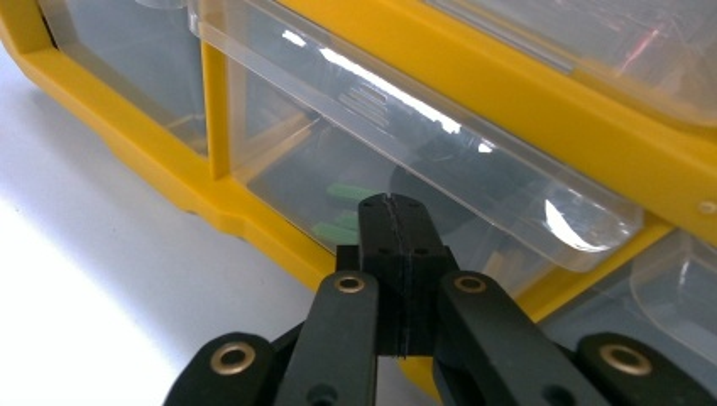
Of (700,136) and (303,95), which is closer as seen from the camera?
(700,136)

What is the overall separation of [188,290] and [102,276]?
3.3cm

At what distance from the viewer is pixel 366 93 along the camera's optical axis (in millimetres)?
84

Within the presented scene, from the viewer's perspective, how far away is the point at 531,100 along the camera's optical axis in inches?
2.65

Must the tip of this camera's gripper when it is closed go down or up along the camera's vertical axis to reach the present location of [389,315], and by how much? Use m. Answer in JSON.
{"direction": "down", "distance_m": 0.017}

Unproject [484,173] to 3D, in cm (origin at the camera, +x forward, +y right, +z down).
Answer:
(7.8, 2.7, -0.6)

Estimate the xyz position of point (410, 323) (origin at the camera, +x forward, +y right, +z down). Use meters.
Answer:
(0.076, 0.011, 0.025)

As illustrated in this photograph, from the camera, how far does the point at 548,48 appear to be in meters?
0.068

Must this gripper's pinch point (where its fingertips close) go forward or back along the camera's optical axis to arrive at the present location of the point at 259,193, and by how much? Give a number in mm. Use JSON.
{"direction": "forward", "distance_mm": 38}

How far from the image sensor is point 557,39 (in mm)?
67

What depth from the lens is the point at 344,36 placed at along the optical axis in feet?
0.264

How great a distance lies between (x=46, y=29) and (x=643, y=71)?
238mm

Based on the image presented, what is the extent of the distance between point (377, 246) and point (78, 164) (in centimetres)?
16.7

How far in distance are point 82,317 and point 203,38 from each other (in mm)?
107

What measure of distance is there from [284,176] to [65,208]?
0.331 ft

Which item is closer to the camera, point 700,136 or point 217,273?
point 700,136

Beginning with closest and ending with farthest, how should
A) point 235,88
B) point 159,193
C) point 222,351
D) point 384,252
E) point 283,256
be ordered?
point 222,351 → point 384,252 → point 235,88 → point 283,256 → point 159,193

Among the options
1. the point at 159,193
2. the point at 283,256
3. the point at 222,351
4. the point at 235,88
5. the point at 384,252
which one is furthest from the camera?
the point at 159,193

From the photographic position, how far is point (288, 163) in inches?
5.18

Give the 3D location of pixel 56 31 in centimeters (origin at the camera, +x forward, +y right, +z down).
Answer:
(17.2, -14.2, -8.1)

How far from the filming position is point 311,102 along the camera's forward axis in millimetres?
90

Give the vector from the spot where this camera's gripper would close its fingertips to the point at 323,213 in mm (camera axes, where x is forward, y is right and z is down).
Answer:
(24, -21, -2)

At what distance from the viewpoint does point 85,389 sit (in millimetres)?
117

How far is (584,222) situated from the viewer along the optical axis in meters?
0.072

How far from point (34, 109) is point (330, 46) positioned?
190mm

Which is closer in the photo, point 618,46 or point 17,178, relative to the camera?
point 618,46

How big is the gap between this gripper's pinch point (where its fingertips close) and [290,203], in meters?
0.047
